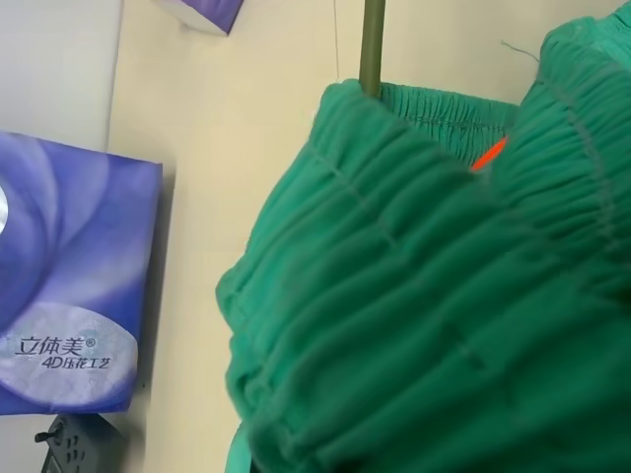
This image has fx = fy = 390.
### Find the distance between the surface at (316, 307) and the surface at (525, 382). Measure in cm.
approximately 3.8 cm

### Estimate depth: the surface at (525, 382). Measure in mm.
approximately 62 mm

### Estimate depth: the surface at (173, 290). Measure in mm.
approximately 386 mm

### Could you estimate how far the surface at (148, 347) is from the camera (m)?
approximately 0.395 m

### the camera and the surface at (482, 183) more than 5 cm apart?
yes

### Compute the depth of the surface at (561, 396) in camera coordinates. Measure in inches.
approximately 2.4 in

